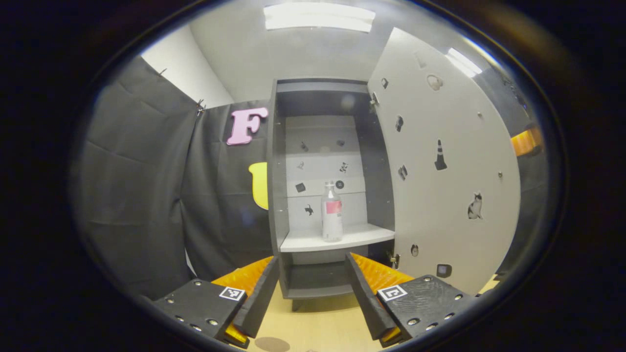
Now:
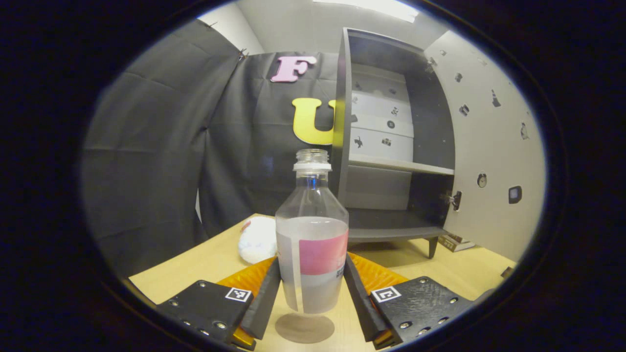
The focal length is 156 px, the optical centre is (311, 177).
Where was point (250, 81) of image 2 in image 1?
[208, 146]
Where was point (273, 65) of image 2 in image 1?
[228, 123]
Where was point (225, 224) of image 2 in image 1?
[215, 275]
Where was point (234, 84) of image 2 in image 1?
[195, 148]
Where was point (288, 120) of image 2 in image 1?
[248, 189]
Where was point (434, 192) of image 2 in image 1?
[382, 248]
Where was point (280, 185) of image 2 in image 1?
[253, 247]
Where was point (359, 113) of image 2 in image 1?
[305, 180]
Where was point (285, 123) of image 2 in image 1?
[245, 192]
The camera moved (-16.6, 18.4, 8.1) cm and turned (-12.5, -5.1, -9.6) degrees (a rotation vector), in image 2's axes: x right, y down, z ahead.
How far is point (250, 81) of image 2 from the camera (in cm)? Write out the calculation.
Match in image 1: (208, 146)
Lens distortion: too large to triangulate
Estimated depth ≈ 83.6 cm
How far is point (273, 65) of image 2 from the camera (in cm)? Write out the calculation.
Match in image 1: (228, 123)
Lens distortion: too large to triangulate
Estimated depth ≈ 84.3 cm
